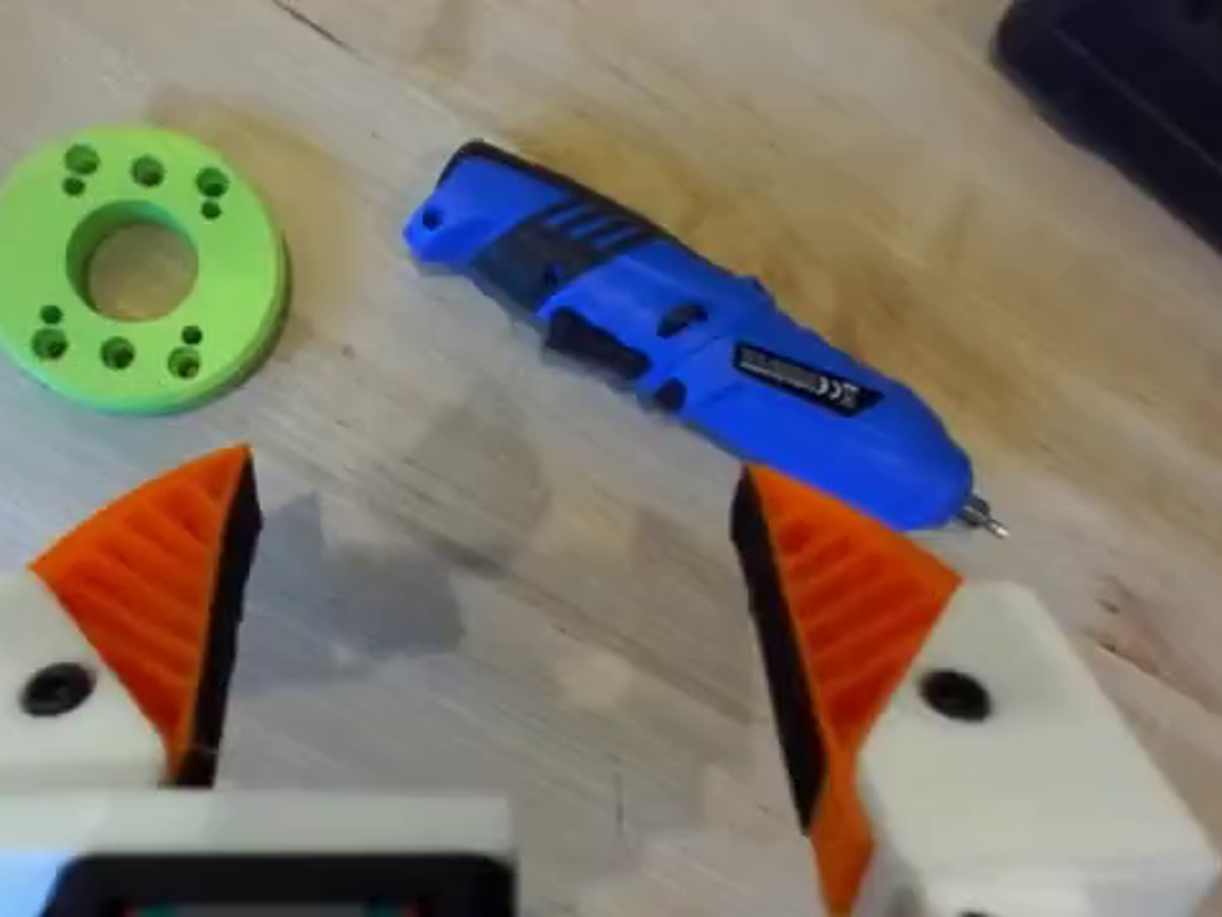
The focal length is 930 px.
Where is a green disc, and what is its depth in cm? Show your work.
Location: (123, 177)
Endpoints: (131, 128), (131, 411)
Span in the image = 411 − 128 = 283 px
Actual span ≈ 8.8 cm
Distance = focal length × actual span / span in the image = 930 × 8.8 / 283 = 28.9 cm
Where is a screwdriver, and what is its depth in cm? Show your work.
Location: (650, 314)
Endpoints: (682, 421), (759, 287)
Span in the image = √((759 − 682)² + (421 − 287)²) = 155 px
Actual span ≈ 4.9 cm
Distance = focal length × actual span / span in the image = 930 × 4.9 / 155 = 29.4 cm
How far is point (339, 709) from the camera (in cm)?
29.7
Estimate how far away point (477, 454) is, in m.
0.315
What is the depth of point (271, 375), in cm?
30.5
